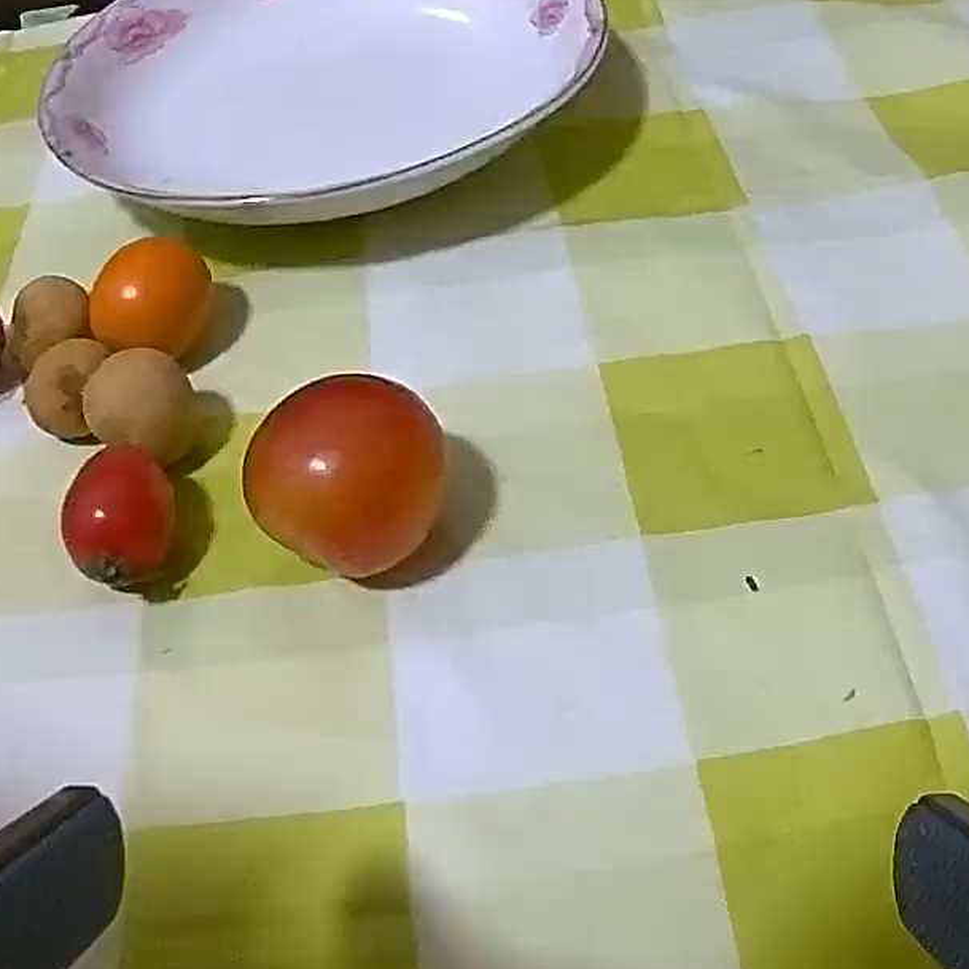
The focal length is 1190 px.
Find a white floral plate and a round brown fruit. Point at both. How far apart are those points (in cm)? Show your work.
White floral plate: pixel (325, 72), depth ≈ 38.1 cm
Round brown fruit: pixel (51, 389), depth ≈ 27.5 cm
Difference across the image ≈ 13.1 cm
Depth difference = 38.1 - 27.5 = 10.6 cm
Straight-line distance = √(difference across the image² + depth difference²) = √(13.1² + 10.6²) = 16.9 cm
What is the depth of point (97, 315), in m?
0.29
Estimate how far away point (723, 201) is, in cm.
33.2
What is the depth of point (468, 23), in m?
0.39
